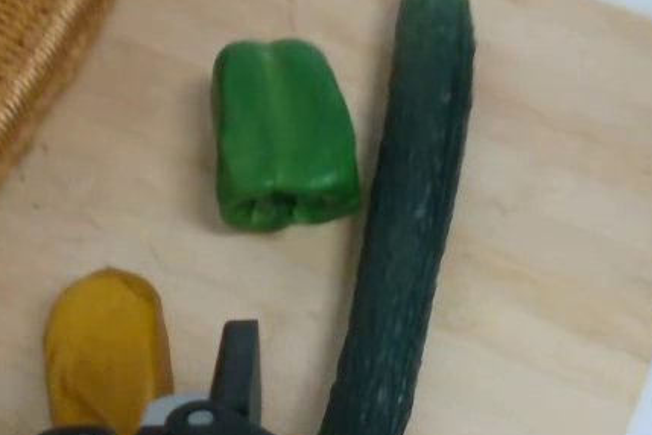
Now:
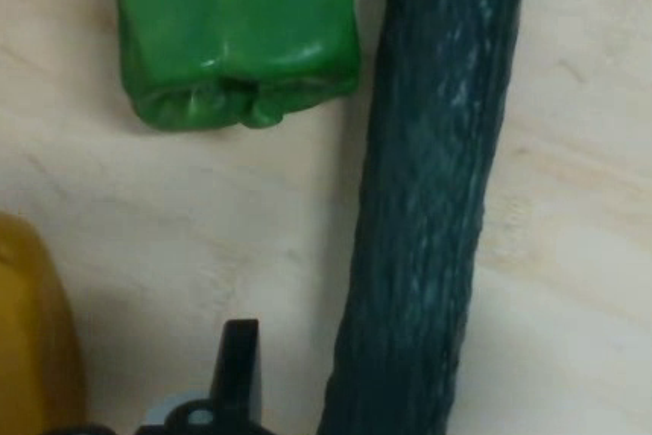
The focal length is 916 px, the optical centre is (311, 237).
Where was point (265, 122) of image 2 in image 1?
[300, 221]
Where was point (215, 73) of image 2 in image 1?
[271, 189]
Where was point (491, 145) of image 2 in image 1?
[440, 244]
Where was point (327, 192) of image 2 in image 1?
[338, 275]
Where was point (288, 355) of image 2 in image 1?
[307, 380]
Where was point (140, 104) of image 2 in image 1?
[226, 208]
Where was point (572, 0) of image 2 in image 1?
[499, 163]
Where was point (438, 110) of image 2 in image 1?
[406, 219]
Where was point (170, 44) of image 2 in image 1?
[248, 171]
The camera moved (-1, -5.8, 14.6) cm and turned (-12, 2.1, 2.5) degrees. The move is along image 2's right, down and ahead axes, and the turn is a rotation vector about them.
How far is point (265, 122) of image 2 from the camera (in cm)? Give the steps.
Same point in image 1: (300, 221)
Lens distortion: small
With the camera's turn undone = (300, 221) rotated by (12, -2.1, -2.5) degrees = (261, 27)
Shift in y = 27 − 122 = -95 px
Pixels from centre = 27 − 237 = -210 px
Depth = (focal length × move down − pixels from centre × move ahead) / shift = (916 × (-5.8) − (-210) × 14.6) / (-95) = (-5312.8 − (-3066)) / (-95) = -2246.8 / (-95) = 23.7 cm
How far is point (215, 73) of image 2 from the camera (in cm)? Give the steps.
Same point in image 1: (271, 189)
Lens distortion: small
With the camera's turn undone = (271, 189) rotated by (12, -2.1, -2.5) degrees = (229, -6)
Shift in y = -6 − 73 = -79 px
Pixels from centre = -6 − 237 = -243 px
Depth = (focal length × move down − pixels from centre × move ahead) / shift = (916 × (-5.8) − (-243) × 14.6) / (-79) = (-5312.8 − (-3547.8)) / (-79) = -1765 / (-79) = 22.3 cm
